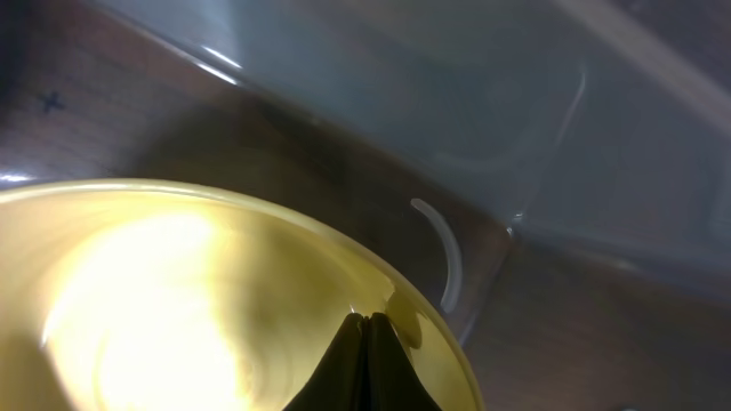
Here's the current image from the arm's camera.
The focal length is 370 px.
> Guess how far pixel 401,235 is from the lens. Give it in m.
Approx. 0.116 metres
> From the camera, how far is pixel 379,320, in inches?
Approx. 3.3 inches
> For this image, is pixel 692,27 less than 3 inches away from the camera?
No
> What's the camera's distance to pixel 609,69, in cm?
Approx. 11.9 centimetres
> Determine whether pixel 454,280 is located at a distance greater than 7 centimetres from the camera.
Yes
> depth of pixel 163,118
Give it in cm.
Approx. 9.6 centimetres
